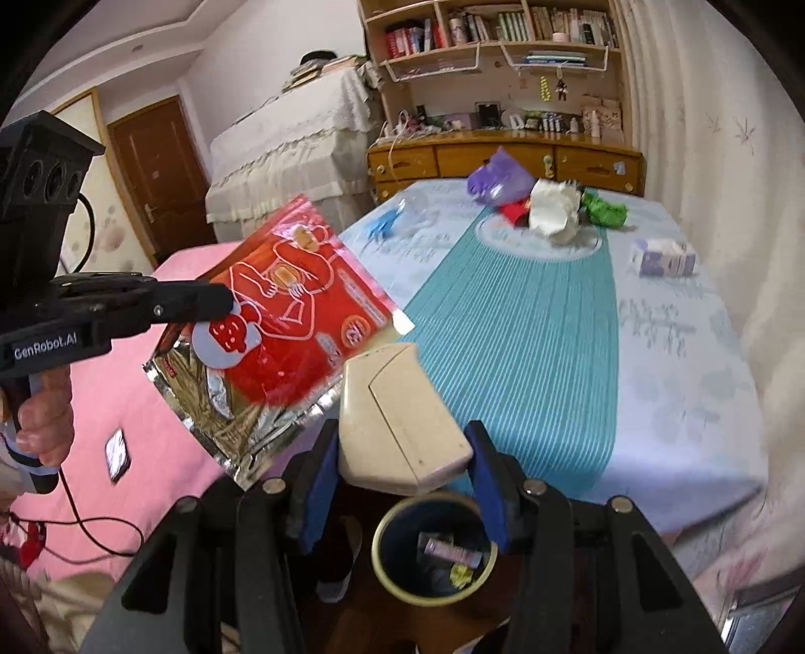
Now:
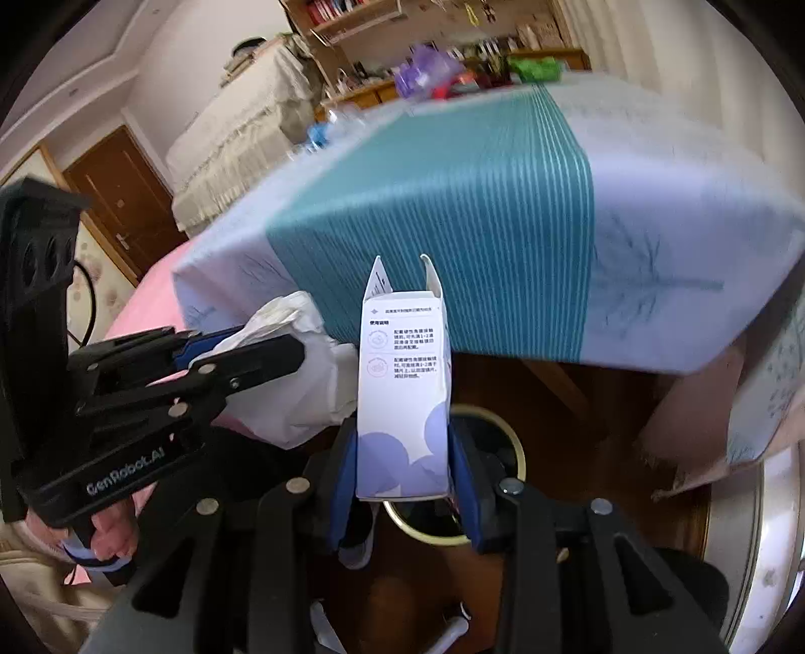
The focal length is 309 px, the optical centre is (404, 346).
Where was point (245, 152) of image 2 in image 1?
[291, 168]
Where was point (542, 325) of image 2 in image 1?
hidden
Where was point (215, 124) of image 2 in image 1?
[267, 129]
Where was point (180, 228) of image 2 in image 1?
[208, 219]
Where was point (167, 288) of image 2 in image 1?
hidden
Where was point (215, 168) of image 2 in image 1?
[257, 174]
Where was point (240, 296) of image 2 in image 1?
hidden
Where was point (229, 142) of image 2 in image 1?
[277, 152]
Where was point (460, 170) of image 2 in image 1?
[526, 414]
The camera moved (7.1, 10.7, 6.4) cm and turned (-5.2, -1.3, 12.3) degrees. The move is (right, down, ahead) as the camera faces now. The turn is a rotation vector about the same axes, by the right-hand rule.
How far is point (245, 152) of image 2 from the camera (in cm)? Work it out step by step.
In image 1: (291, 168)
Lens distortion: too large to triangulate
Estimated depth: about 121.5 cm
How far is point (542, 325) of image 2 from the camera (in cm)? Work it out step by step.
In image 1: hidden, so can't triangulate
Estimated depth: about 19.1 cm
